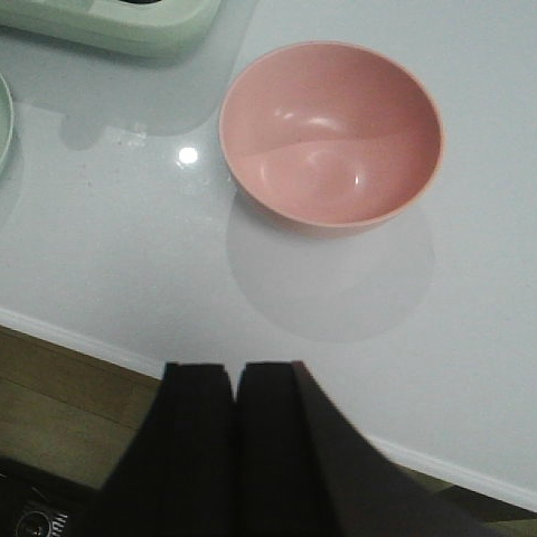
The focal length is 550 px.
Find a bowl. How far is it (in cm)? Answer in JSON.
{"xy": [331, 131], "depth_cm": 37.7}
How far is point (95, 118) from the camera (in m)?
0.403
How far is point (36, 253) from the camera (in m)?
0.359
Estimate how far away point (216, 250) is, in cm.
36.4
